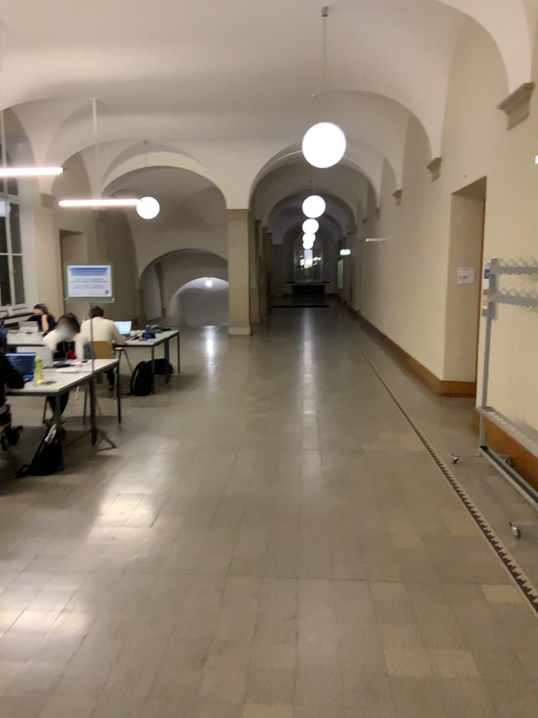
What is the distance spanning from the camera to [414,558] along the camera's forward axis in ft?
11.7

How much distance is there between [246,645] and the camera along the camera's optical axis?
9.04 ft

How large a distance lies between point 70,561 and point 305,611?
1.46 m

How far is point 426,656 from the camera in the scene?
267 centimetres

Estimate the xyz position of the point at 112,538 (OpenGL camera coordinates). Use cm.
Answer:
(-100, -120, -382)

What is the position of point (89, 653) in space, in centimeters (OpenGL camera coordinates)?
(-80, -136, -268)

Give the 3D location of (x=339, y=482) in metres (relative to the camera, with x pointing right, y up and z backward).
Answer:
(0.57, -1.05, -4.77)

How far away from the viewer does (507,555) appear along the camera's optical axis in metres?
3.58

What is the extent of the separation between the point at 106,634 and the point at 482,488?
302 centimetres

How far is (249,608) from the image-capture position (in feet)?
10.0

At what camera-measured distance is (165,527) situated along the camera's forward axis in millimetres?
3982

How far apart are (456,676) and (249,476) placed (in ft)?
8.39

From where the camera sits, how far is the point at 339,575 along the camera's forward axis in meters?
3.39

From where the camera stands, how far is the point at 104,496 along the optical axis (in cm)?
450

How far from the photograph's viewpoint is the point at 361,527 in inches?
158
